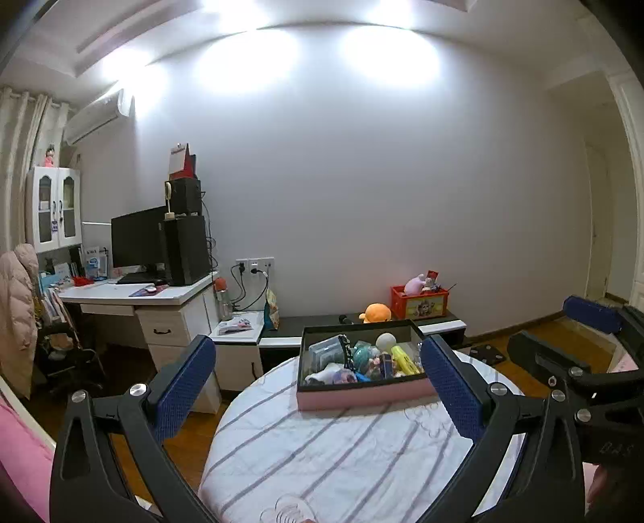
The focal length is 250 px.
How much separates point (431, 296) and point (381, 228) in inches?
20.24

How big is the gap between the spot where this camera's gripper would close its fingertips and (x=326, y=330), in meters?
0.484

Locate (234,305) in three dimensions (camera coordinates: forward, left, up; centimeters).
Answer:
(154.2, 53.3, -26.1)

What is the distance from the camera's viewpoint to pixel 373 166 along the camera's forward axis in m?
1.408

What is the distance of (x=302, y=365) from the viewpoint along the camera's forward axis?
467 mm

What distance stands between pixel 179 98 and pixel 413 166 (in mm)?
1711

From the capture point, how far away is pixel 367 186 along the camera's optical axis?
4.693ft

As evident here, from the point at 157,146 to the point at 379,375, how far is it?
6.172ft

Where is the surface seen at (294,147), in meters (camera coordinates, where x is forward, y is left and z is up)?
(1.381, 0.132, 0.712)

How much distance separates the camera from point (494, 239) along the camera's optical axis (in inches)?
58.98

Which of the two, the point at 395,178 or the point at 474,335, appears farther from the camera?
the point at 474,335

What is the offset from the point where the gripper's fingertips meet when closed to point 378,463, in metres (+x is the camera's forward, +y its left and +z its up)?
(0.122, -0.086, -0.239)

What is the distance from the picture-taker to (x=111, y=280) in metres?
1.397

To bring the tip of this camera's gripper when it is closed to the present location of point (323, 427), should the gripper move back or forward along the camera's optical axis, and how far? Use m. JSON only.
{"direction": "forward", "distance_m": 0.207}

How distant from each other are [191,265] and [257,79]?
4.171 feet

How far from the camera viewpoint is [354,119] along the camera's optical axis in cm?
135.0

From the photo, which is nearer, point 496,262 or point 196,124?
point 196,124

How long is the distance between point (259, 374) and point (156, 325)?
0.603 metres

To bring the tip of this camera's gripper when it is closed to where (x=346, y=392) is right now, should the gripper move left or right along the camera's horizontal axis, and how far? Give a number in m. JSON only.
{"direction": "right", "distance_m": 0.051}

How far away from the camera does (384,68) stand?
1.268 m

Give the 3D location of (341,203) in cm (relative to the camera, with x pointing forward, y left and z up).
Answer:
(144.8, -15.1, 36.6)

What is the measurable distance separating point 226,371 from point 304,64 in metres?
1.993

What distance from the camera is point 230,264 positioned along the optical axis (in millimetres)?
1510

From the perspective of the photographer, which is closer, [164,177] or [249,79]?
[249,79]

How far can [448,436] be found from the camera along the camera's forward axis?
27.0 cm
